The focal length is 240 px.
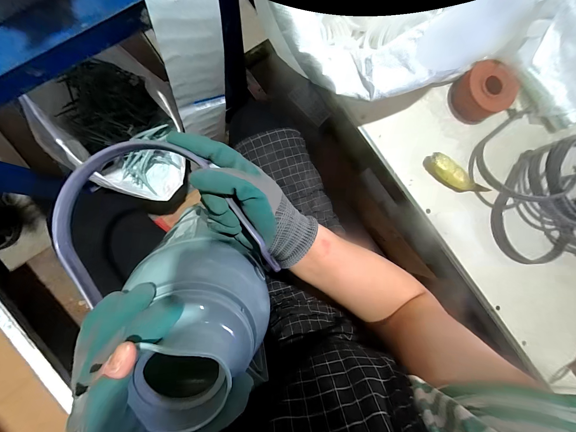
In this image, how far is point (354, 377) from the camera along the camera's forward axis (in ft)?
0.734

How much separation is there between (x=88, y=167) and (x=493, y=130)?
68.6 centimetres

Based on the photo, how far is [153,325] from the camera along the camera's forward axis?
16.5cm

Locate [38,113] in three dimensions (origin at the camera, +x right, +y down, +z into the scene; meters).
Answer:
(-0.490, -0.201, 0.475)

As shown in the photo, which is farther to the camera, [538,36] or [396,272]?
[538,36]

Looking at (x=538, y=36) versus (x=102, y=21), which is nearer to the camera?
(x=102, y=21)

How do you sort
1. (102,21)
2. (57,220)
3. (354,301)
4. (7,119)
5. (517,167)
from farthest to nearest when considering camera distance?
(7,119)
(517,167)
(102,21)
(354,301)
(57,220)

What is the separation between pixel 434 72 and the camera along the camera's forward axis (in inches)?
14.84

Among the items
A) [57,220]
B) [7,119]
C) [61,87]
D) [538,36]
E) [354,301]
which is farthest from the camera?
[7,119]

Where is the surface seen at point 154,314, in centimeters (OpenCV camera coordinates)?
(-9.3, 6.9, 17.0)

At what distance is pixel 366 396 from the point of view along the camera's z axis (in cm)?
20.3

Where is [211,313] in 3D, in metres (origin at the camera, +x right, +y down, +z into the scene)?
(-0.060, 0.076, 0.190)

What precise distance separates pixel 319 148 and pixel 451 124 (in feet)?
2.040

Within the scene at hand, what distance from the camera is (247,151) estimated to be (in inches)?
15.90

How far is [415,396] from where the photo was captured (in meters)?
0.194

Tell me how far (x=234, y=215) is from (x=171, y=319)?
11.3 cm

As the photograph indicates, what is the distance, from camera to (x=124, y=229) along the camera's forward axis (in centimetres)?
40.8

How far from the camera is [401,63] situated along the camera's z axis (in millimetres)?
351

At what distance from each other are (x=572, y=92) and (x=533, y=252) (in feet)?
1.115

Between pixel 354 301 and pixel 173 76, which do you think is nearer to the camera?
pixel 354 301

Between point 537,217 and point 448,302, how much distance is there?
10.72 inches

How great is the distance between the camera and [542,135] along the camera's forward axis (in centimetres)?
49.4

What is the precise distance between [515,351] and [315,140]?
923mm
